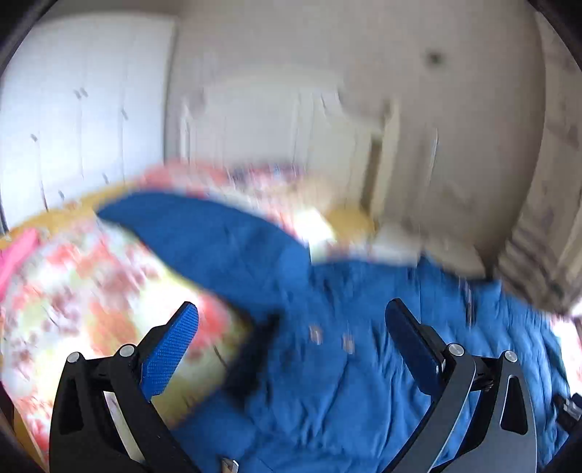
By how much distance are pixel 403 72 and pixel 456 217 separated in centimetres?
71.0

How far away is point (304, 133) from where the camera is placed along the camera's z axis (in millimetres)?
1041

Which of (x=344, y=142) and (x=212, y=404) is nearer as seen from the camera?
(x=212, y=404)

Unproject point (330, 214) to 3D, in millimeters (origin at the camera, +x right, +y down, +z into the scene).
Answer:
(161, -108, 941)

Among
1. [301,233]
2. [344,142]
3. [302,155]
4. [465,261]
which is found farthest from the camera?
[302,155]

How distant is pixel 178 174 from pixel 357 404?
1342 millimetres

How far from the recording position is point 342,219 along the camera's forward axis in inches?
36.12

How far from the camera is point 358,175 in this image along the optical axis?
988 millimetres

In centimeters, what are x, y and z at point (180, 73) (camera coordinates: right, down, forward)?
(-95.5, -142.4, 134.3)

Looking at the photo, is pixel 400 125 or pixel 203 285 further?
pixel 400 125

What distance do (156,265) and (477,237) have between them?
1.198 m

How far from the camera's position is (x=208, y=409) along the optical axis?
5.33 inches

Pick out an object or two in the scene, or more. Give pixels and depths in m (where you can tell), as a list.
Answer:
- blue padded jacket [327, 364]: 0.197 m
- floral bedsheet [84, 291]

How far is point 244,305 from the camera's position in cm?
23.3

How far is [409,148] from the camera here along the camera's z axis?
0.847m

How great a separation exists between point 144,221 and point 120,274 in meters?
0.113

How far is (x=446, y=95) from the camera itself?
65.3cm

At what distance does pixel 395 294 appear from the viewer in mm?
284
